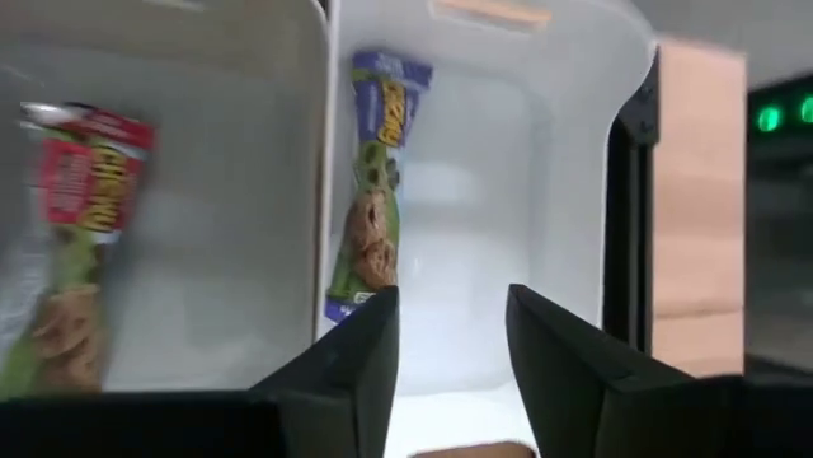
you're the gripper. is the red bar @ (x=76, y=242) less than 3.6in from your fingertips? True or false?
False.

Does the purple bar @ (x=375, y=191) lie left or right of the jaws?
Should be left.

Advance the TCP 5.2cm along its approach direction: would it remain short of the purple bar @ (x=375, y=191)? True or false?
True.

